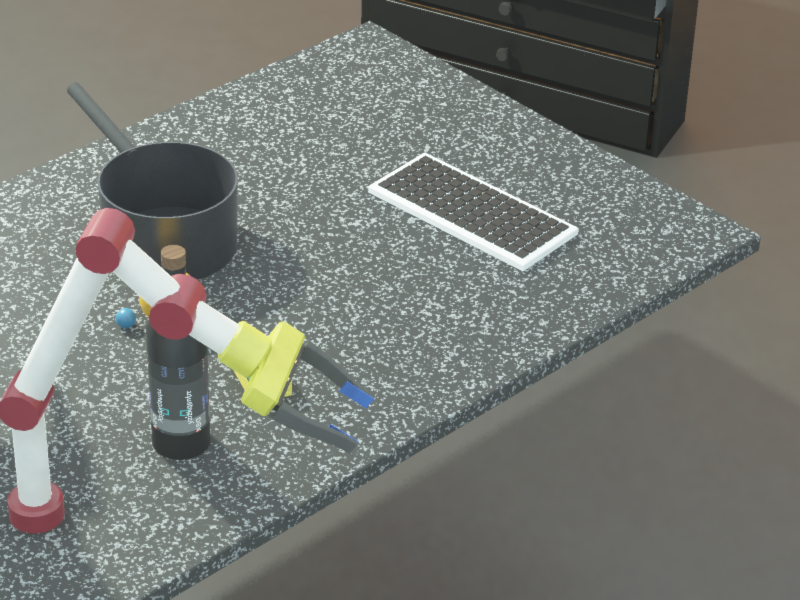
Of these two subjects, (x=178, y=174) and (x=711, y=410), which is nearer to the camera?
(x=178, y=174)

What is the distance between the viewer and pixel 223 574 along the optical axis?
365.6 cm

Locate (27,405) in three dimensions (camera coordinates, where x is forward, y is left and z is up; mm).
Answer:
(2690, 441, -125)

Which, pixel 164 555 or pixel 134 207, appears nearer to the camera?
pixel 164 555

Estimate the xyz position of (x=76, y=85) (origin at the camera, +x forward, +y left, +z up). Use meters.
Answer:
(3.398, 0.484, 0.321)

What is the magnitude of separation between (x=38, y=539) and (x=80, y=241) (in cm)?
46.0

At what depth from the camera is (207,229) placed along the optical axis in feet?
10.527

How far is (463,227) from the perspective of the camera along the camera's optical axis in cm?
334.8

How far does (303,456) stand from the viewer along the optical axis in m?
2.942

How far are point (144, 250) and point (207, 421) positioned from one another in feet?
1.248

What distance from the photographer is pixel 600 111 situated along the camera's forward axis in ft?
15.348

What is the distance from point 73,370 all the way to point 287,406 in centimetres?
59.6

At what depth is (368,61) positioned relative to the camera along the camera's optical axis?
376.0cm

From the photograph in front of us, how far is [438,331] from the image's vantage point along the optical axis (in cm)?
316.5

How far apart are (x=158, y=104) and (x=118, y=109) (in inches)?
3.37

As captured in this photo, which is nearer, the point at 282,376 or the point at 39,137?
the point at 282,376

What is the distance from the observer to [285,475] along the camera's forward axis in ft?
9.549

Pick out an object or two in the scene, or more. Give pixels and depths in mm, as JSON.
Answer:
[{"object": "pot", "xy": [169, 193], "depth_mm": 3379}, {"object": "keyboard", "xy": [474, 211], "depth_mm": 3379}]
